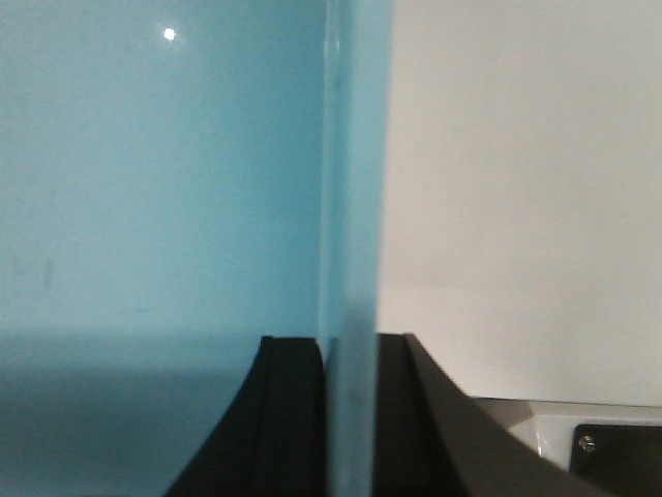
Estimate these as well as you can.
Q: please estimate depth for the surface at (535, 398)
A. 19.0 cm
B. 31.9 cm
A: B
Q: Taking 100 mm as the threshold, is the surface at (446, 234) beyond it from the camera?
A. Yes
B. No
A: A
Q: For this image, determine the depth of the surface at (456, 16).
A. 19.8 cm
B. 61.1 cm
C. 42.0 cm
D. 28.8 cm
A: D
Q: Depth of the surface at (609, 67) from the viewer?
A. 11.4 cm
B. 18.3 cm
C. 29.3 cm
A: C
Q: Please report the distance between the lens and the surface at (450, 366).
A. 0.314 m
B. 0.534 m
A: A
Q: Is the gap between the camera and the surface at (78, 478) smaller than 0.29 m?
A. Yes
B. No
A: A
